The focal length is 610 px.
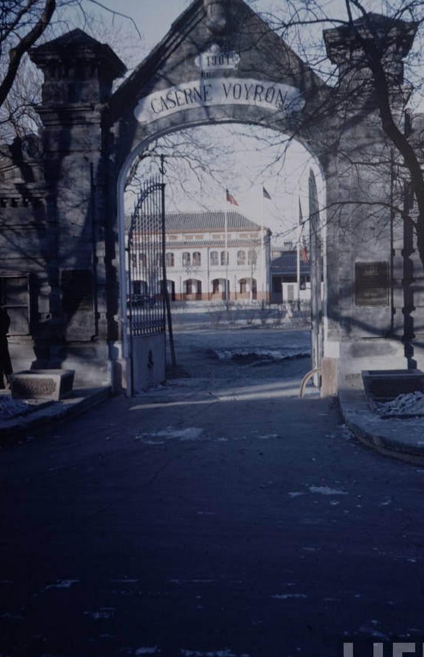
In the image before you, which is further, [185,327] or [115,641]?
[185,327]

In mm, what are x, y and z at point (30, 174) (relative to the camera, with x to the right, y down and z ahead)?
(-3509, -2973, 11890)

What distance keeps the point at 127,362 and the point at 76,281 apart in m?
1.77

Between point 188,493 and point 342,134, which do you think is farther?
point 342,134

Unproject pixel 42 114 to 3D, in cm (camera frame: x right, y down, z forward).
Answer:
(-315, -395, 1137)

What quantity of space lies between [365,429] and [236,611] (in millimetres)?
4439

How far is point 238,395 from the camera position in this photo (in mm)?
11943

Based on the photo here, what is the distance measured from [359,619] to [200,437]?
4.91m

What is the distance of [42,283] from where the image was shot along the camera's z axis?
38.6 feet

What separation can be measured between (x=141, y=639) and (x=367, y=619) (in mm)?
1163

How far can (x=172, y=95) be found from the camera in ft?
37.5

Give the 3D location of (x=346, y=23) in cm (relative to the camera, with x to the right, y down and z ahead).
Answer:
(173, -394, 789)

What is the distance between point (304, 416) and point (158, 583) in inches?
235

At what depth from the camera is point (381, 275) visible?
10.9m

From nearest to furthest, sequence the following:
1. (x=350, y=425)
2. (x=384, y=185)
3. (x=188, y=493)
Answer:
(x=188, y=493), (x=350, y=425), (x=384, y=185)

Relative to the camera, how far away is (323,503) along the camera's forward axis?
5133 mm

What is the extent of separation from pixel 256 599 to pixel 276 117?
956 cm

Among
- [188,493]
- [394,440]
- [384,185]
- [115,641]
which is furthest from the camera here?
[384,185]

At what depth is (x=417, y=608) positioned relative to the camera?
3287 millimetres

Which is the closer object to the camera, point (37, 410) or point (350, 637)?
point (350, 637)

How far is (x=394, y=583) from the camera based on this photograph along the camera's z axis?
3592 millimetres

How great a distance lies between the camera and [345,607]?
10.9 feet

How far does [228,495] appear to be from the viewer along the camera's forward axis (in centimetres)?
542
